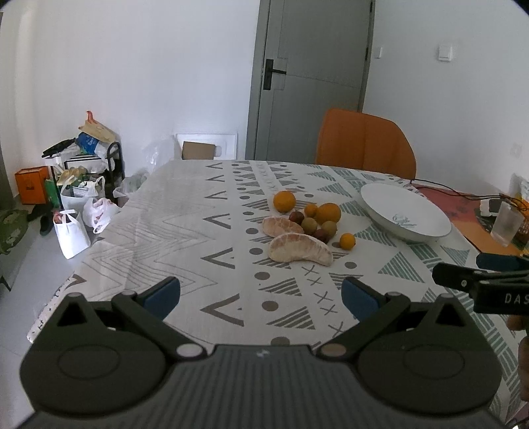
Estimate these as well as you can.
Would it be wrong to say the white plate near (399, 210) is in the right half of the picture?
=> no
Would the test x < width / 2 evaluate to true for the white plate near (399, 210)?
=> no
